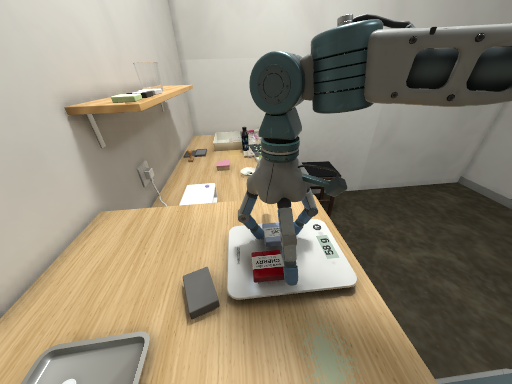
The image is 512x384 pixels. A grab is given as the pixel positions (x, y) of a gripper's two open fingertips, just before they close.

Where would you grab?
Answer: [[180, 301], [220, 284]]

